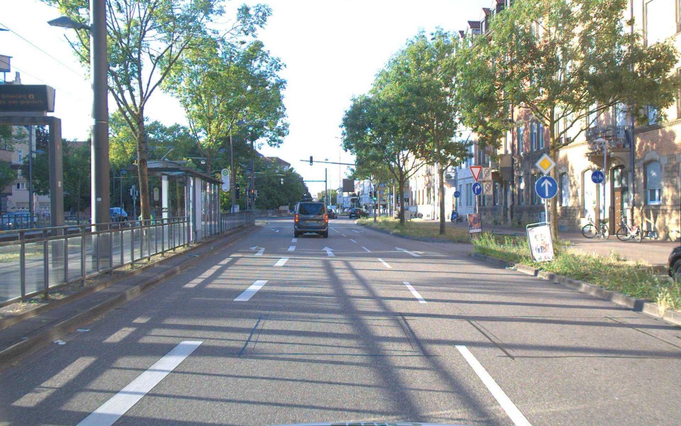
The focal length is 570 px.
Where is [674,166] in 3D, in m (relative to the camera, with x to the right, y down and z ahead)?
(14.30, -1.79, 24.93)

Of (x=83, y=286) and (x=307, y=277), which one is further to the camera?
(x=307, y=277)

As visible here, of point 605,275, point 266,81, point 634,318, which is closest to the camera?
point 634,318

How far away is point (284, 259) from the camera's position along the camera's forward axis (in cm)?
1783

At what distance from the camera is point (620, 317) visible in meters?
8.66

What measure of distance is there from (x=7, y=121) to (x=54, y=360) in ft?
17.4

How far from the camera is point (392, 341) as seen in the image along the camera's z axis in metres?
6.89

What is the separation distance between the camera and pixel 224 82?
26.6m

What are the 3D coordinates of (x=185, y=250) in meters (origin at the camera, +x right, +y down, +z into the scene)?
(-4.91, 1.20, 17.55)

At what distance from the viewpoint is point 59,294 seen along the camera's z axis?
862 centimetres

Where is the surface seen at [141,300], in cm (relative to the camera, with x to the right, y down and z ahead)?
(-350, 148, 977)

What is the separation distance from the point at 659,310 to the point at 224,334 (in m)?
6.69

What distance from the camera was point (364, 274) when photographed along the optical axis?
14.1 metres

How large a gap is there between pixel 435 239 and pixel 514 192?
16588 mm

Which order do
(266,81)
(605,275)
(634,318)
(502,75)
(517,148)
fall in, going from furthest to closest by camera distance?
(517,148)
(266,81)
(502,75)
(605,275)
(634,318)

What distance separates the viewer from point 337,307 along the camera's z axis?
9.26m

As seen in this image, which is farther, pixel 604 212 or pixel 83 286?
pixel 604 212

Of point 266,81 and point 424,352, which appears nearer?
point 424,352

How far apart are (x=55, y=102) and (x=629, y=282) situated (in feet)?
36.4

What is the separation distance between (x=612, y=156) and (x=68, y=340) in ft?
88.6

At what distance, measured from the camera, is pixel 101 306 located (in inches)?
326

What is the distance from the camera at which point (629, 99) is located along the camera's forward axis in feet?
51.0

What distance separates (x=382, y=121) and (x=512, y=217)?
18.5m
